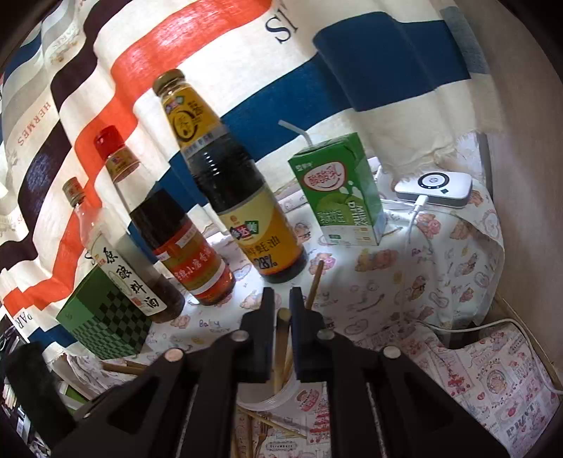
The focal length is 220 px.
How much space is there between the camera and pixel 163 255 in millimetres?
218

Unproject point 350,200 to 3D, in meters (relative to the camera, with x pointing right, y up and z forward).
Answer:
(0.064, 0.034, 0.188)

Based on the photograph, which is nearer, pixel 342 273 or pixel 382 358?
pixel 382 358

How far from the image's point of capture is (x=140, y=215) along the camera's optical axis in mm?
205

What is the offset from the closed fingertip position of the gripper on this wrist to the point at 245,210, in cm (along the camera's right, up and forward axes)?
(-3.2, 6.1, 5.7)

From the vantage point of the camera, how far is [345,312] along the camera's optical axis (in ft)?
0.769

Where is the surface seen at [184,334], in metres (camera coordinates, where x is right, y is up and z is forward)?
(-0.128, -0.129, 0.247)

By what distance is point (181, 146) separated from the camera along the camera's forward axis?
0.535ft

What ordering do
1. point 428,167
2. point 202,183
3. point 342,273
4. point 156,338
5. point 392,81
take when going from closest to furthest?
point 392,81, point 428,167, point 202,183, point 342,273, point 156,338

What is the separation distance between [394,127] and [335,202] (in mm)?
98

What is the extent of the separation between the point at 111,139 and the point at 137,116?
0.133ft

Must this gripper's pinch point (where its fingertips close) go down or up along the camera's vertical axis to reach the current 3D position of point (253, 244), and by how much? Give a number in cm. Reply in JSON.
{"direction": "up", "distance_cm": 3.0}

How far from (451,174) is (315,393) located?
0.312 meters

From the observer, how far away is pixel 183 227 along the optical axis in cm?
22.3

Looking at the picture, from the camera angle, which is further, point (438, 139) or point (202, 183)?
point (202, 183)

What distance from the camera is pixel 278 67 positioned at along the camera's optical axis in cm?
16.6

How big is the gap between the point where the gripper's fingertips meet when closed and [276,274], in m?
0.094

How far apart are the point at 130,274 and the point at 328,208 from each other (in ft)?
0.848

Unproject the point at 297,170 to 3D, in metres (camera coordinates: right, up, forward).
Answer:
(0.017, 0.065, 0.200)

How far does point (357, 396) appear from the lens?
1.87 inches

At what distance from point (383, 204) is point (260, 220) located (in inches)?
5.81

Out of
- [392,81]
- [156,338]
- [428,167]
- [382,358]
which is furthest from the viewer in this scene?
[156,338]

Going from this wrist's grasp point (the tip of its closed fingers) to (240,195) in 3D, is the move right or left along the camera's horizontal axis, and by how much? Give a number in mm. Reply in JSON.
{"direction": "left", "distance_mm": 35}

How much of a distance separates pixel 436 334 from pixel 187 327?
360 mm

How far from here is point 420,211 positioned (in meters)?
0.194

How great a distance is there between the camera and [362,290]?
217 millimetres

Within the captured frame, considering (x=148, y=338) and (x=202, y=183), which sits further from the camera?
(x=148, y=338)
